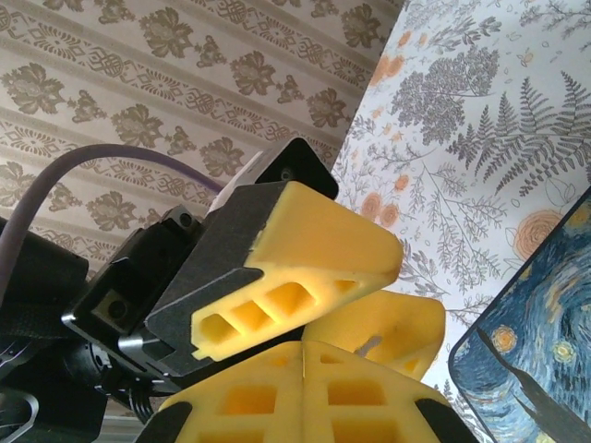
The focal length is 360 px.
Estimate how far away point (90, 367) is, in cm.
16.7
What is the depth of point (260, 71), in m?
0.571
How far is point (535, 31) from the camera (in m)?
0.305
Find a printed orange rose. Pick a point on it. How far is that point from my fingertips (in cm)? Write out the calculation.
Where the fingertips would meet: at (302, 358), depth ≈ 9.3 cm
Printed orange rose: at (538, 223), depth ≈ 25.7 cm
Ahead = object depth - fingertip depth = 25.7 - 9.3 = 16.4 cm
Right of the fingertips ≈ 17.2 cm
Down from the fingertips ≈ -3.4 cm
Straight-line distance = sqrt(ahead^2 + right^2 + down^2) = sqrt(16.4^2 + 17.2^2 + (-3.4)^2) = 24.0 cm
